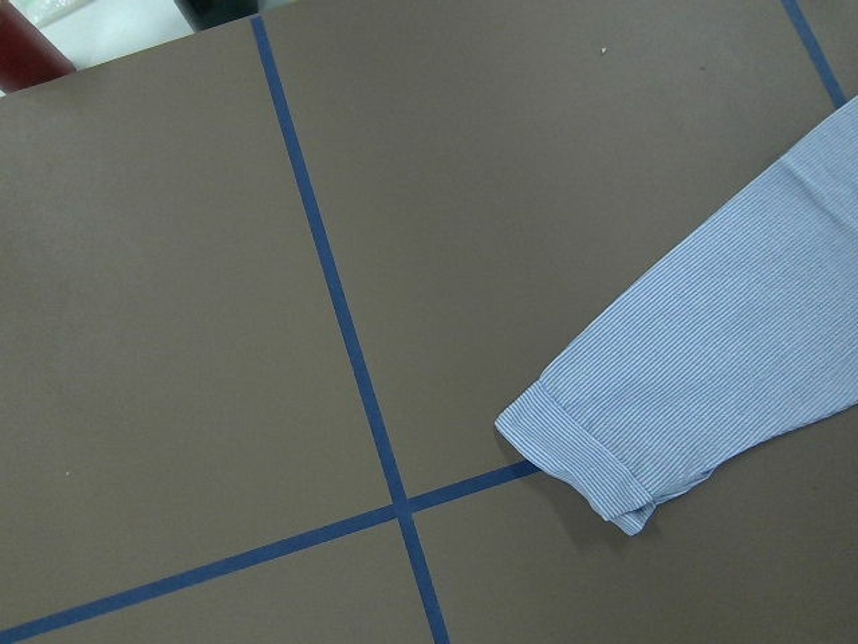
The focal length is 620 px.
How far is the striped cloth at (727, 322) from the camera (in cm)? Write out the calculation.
Real size ≈ 14.9 cm
Endpoints: (668, 253), (812, 421)
Size in pixels = sqrt((812 - 668)^2 + (421 - 253)^2) = 221 px
Distance from the camera = focal length * real size / size in pixels = 620 * 14.9 / 221 = 41.8 cm
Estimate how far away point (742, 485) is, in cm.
42.0
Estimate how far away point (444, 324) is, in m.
0.448
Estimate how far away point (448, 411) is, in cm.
43.7
